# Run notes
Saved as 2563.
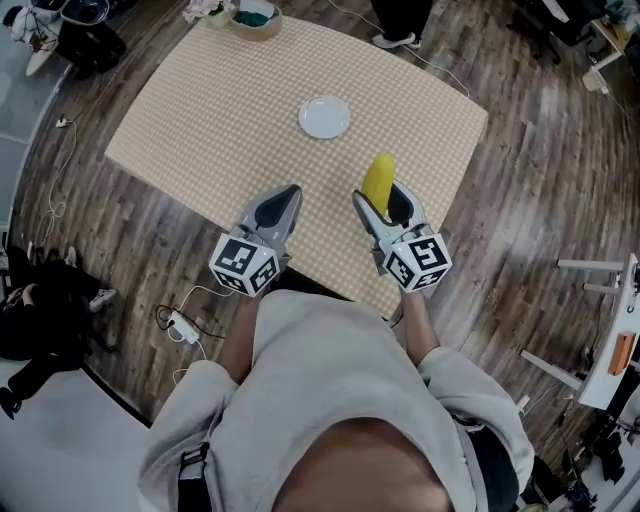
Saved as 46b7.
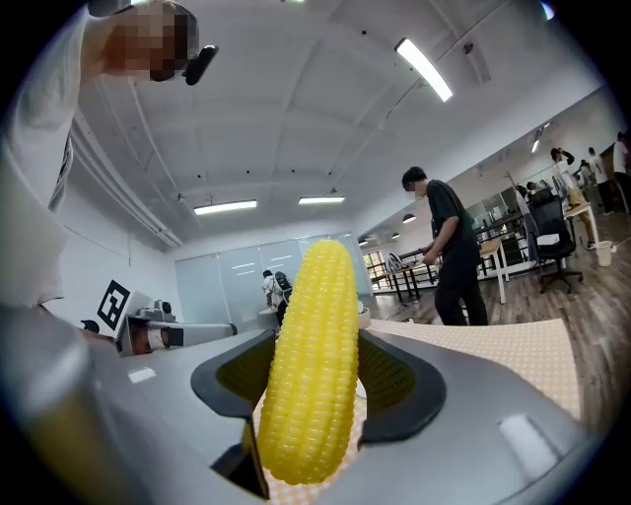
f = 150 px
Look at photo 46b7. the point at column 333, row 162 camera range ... 334 cm.
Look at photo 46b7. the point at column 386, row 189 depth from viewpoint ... 355 cm.
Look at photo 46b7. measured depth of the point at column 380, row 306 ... 323 cm.
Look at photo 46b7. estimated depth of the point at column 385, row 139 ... 279 cm.
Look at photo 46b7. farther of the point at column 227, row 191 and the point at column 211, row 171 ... The point at column 227, row 191.
